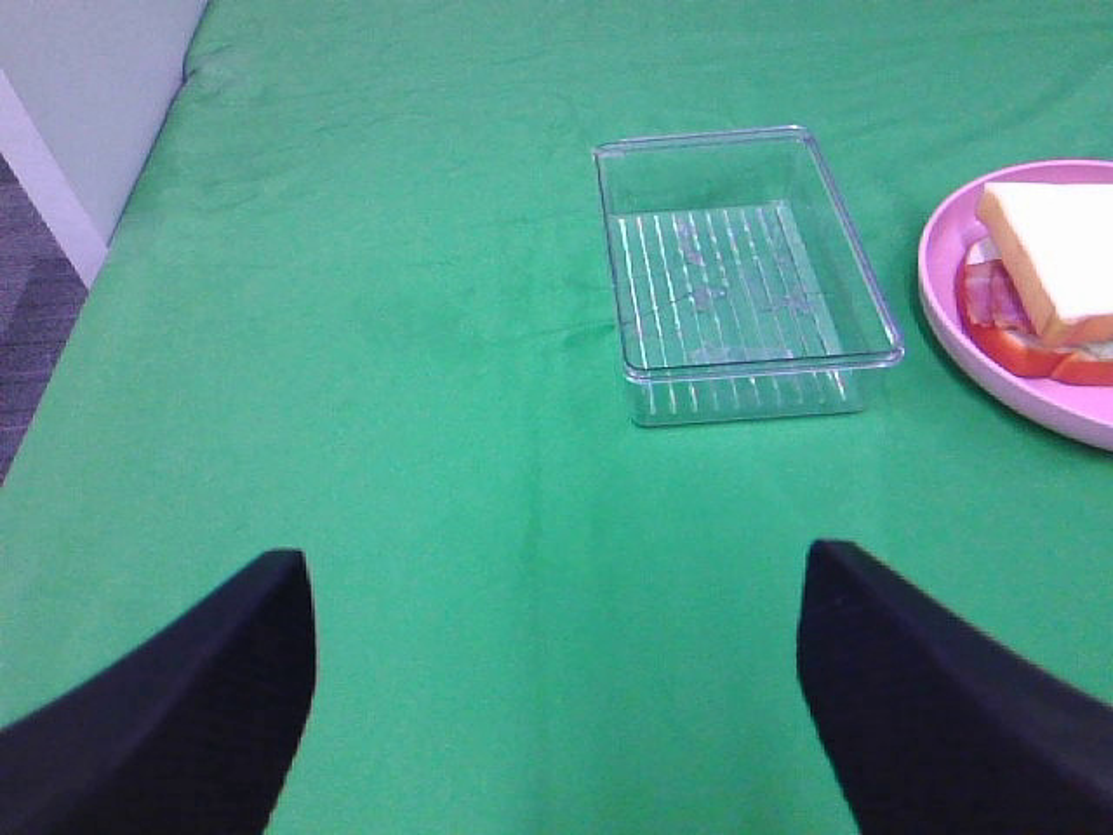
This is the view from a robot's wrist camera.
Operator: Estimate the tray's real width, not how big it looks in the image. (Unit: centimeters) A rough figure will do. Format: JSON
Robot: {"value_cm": 14}
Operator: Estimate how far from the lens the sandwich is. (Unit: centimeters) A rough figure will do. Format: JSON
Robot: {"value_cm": 42}
